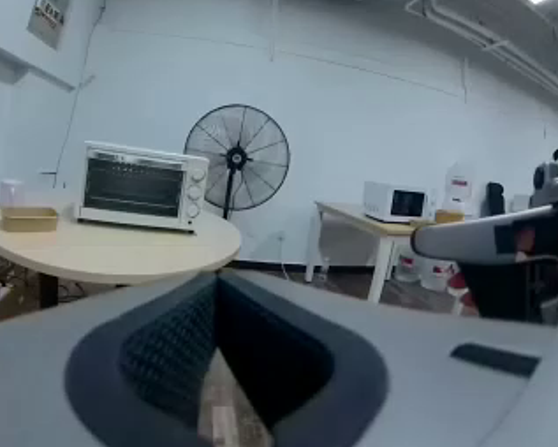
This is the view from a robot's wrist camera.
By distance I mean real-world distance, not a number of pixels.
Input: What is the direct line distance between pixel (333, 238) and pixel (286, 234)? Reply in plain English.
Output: 0.48m or so.
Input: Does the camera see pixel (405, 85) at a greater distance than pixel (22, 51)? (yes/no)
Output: yes
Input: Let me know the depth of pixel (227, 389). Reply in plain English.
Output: Roughly 1.18m from the viewpoint.
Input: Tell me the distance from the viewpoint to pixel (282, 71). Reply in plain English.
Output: 2.19m from the camera.
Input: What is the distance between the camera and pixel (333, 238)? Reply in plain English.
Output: Its depth is about 2.69m.
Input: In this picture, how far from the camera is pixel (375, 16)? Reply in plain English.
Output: I'd say 2.34m.
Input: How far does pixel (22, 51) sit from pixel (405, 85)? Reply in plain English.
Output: Straight line: 3.48m.
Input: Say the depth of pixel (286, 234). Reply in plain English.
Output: Roughly 2.57m.
